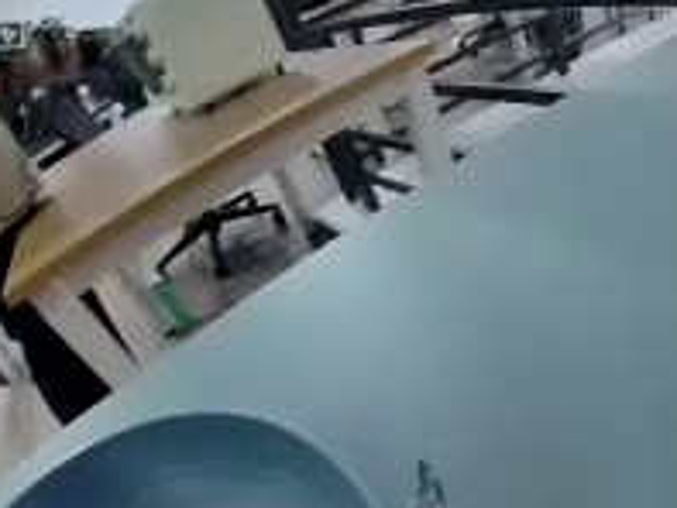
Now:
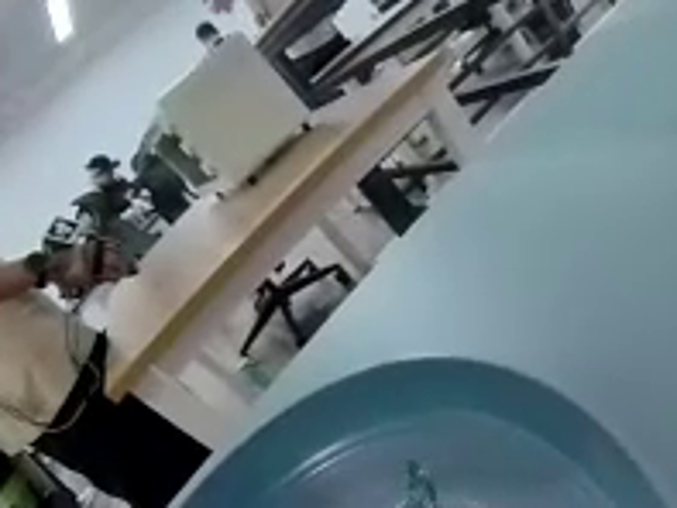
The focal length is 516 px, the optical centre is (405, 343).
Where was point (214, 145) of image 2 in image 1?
[180, 62]
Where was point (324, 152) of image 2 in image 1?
[291, 105]
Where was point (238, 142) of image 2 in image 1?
[205, 66]
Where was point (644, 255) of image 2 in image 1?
[534, 367]
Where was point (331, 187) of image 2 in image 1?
[289, 140]
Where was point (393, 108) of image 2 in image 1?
[372, 80]
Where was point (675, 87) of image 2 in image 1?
[630, 187]
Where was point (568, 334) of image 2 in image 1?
[440, 424]
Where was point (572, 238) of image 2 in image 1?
[477, 319]
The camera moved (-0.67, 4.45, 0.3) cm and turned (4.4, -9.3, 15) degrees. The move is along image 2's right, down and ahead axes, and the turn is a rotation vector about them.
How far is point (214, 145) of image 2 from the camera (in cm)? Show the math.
Match in image 1: (180, 62)
Lens distortion: too large to triangulate
Depth by eye ≈ 105.2 cm
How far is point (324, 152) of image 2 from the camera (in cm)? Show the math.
Match in image 1: (291, 105)
Lens distortion: too large to triangulate
Depth by eye ≈ 85.3 cm
